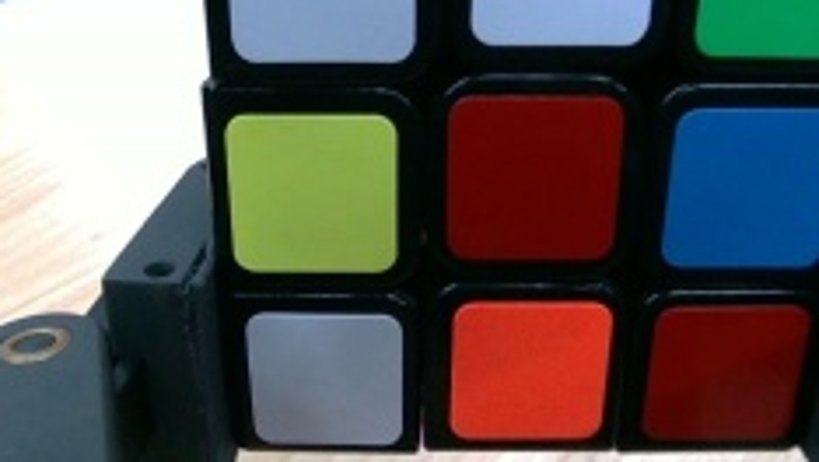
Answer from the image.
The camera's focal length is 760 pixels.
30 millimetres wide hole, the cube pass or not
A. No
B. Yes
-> B
